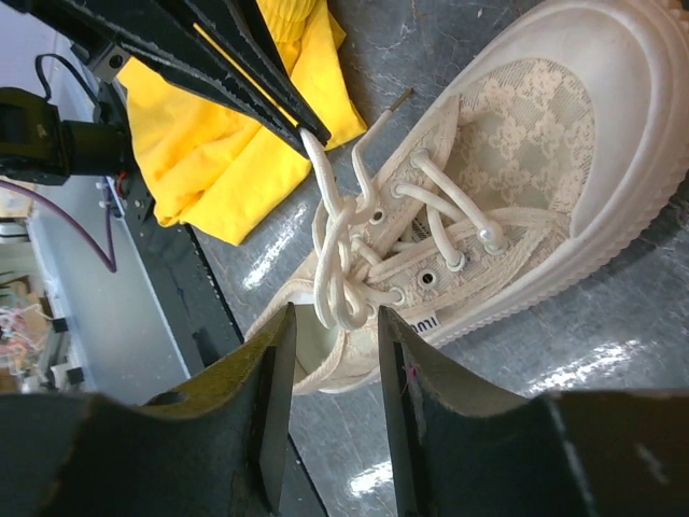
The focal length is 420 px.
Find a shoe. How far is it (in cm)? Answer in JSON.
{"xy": [549, 155], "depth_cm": 16.2}
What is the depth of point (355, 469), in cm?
31.3
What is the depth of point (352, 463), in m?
0.314
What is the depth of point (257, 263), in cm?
36.5
